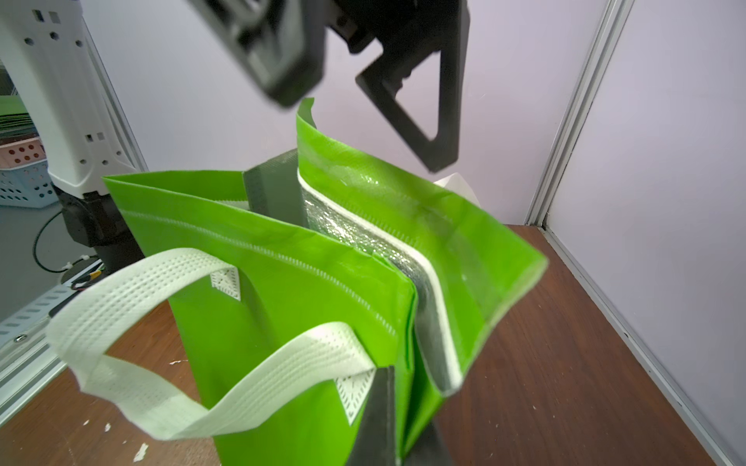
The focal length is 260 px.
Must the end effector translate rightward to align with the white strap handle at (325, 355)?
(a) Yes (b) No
b
